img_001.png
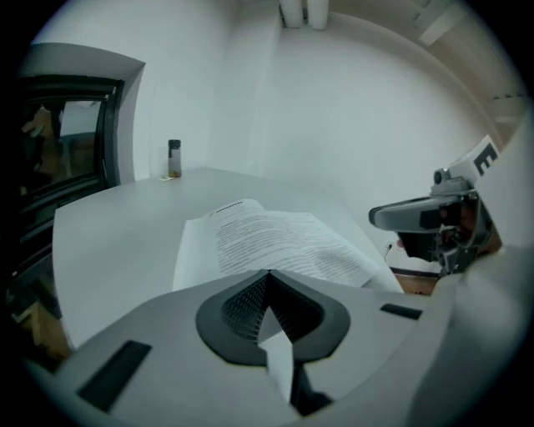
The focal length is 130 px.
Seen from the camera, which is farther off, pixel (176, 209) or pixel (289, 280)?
Pixel (176, 209).
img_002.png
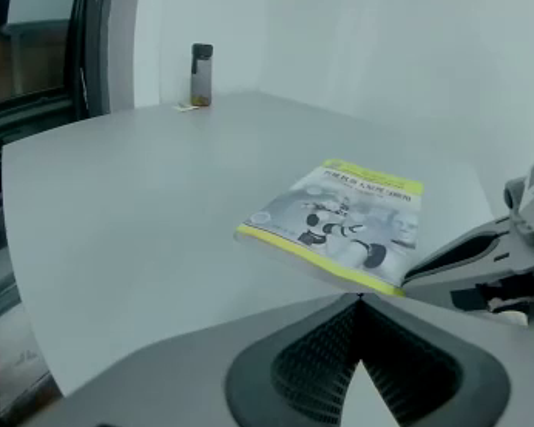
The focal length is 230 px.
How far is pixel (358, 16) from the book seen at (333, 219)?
90.0 centimetres.
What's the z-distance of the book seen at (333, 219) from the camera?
28.5 centimetres.
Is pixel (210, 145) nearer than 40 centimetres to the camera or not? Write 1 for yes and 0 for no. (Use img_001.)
0
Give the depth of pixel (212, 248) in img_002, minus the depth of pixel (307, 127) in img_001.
-49.0 centimetres.
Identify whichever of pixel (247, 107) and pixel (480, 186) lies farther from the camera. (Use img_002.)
Pixel (247, 107).
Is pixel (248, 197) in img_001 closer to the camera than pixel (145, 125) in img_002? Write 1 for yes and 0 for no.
1
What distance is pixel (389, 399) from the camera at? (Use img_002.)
7.8 centimetres.
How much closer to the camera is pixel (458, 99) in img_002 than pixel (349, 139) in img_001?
13.0 centimetres.
